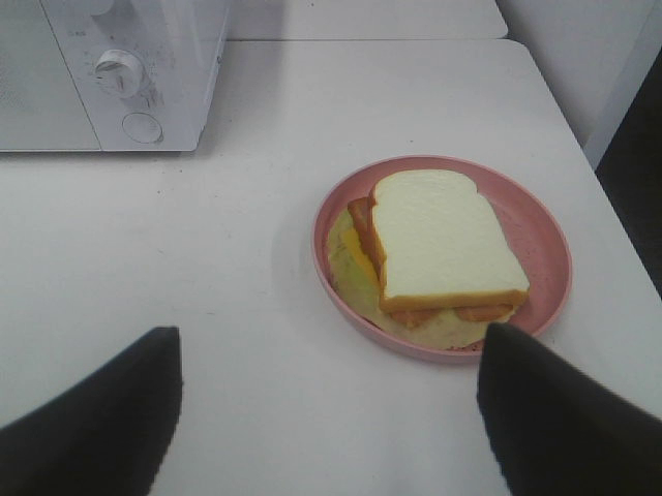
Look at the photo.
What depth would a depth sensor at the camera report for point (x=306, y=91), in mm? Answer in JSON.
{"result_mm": 618}
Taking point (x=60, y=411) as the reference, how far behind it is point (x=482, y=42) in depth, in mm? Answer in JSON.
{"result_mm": 612}
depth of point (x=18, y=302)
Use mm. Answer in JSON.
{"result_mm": 419}
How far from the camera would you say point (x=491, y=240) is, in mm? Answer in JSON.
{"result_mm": 402}
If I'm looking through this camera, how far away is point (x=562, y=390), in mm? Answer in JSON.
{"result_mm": 88}
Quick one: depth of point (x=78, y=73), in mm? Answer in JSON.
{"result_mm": 452}
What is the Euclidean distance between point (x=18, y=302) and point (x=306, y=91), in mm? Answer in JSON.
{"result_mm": 372}
